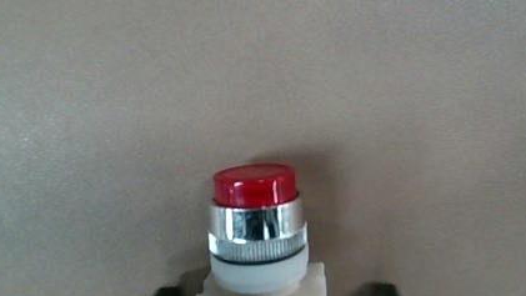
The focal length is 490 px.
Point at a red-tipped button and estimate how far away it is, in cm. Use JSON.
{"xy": [253, 185], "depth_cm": 12.8}
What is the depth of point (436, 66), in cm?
14.3
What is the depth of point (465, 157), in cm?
14.7
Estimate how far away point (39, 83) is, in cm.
14.4
